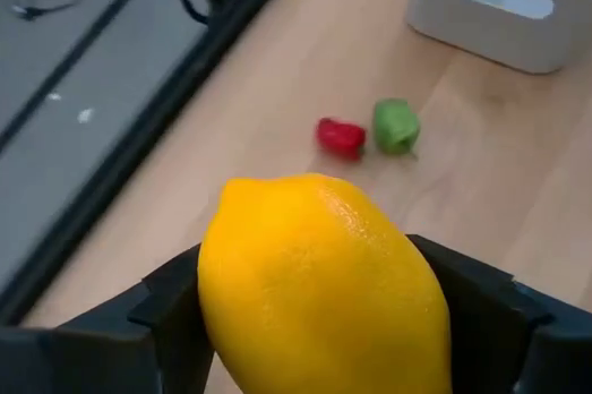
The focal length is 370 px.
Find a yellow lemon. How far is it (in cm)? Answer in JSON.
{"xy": [320, 285], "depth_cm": 6.7}
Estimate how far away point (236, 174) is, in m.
0.272
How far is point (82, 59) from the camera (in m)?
1.423
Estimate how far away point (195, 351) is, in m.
0.078
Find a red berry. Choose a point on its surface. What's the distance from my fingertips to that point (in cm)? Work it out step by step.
Where the fingertips would meet: pixel (317, 258), depth: about 11.0 cm
Red berry: pixel (340, 136), depth: about 24.4 cm
Forward = object depth - fingertip depth = 24.4 - 11.0 = 13.4 cm
Right of the fingertips: about 2.7 cm
Down from the fingertips: about -5.8 cm
Distance = sqrt(forward^2 + right^2 + down^2) = sqrt(13.4^2 + 2.7^2 + (-5.8)^2) = 14.8 cm
